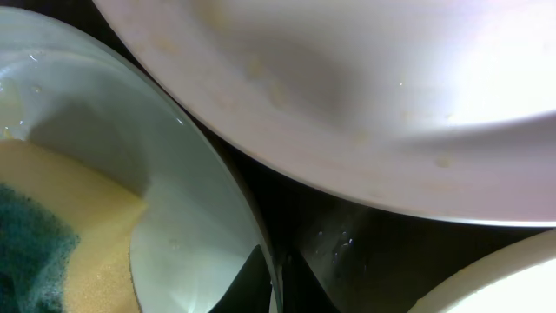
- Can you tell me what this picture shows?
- It is a close-up of pale dishes on a dark surface, with a yellow and dark green sponge resting on the left one and black gripper tips at the bottom edge.
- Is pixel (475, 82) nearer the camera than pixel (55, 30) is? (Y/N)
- Y
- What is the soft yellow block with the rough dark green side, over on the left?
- A sponge
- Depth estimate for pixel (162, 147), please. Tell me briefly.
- The z-distance from the camera to pixel (162, 147) is 10.7 cm.
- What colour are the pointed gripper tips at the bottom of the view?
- The gripper tips are black.
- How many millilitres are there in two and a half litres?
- 2,500 millilitres
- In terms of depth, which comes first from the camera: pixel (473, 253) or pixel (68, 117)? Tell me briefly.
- In the depth comparison of pixel (473, 253) and pixel (68, 117), the closer one is pixel (473, 253).
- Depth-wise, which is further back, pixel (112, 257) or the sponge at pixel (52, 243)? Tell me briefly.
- Of pixel (112, 257) and the sponge at pixel (52, 243), the one sitting further away is pixel (112, 257).
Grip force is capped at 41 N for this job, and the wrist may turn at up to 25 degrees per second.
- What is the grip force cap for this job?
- The grip force is capped at 41 N.
